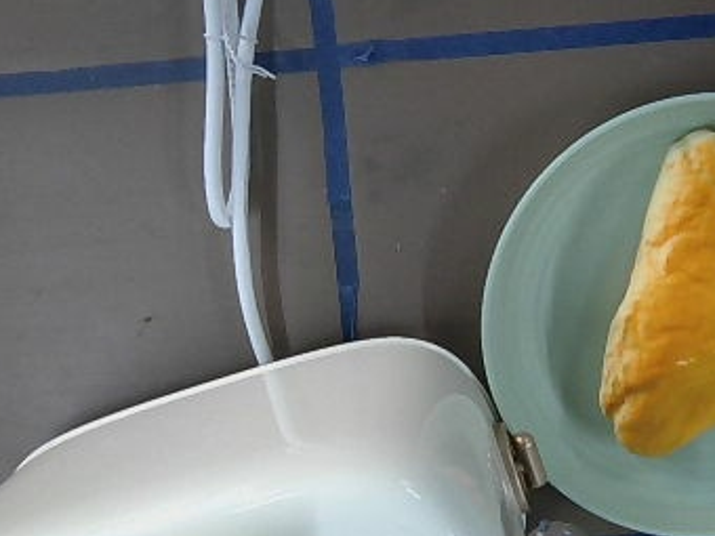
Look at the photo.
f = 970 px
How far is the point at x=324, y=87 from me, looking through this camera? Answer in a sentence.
The point at x=324, y=87 sits 435 millimetres from the camera.
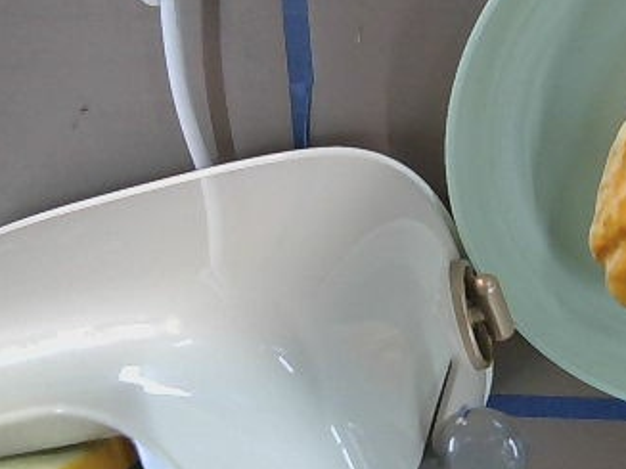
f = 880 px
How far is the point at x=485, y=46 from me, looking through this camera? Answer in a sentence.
The point at x=485, y=46 sits 299 millimetres from the camera.
